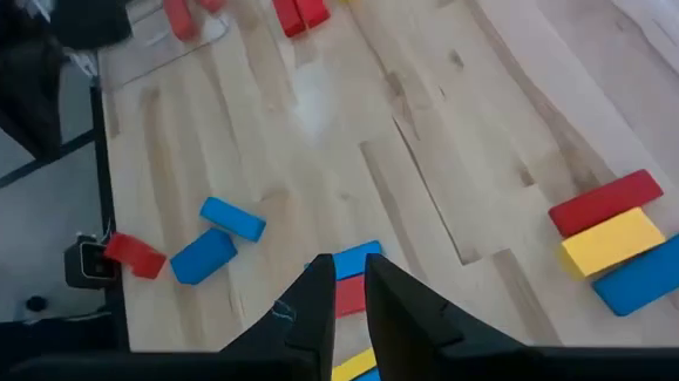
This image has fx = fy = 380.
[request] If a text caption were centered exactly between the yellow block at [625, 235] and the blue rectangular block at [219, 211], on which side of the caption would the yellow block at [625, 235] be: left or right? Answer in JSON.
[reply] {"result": "right"}
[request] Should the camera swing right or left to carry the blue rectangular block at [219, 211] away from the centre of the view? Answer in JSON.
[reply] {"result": "right"}
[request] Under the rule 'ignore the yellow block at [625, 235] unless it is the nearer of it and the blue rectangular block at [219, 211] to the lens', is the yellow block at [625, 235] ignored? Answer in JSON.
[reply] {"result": "no"}
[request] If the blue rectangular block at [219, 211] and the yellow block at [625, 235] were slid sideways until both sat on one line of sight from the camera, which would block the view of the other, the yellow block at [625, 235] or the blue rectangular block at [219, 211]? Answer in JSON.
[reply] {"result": "the yellow block"}
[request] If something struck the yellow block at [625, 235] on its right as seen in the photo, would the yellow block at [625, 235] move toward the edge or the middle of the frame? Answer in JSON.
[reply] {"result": "the middle"}
